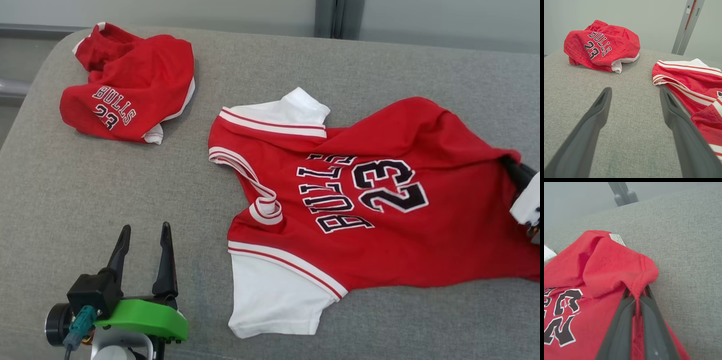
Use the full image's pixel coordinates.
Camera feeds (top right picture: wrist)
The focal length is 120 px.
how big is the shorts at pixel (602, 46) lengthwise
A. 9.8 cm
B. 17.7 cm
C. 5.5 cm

B

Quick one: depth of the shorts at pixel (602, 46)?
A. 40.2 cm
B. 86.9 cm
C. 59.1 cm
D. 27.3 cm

D

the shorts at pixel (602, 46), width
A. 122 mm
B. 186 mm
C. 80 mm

A

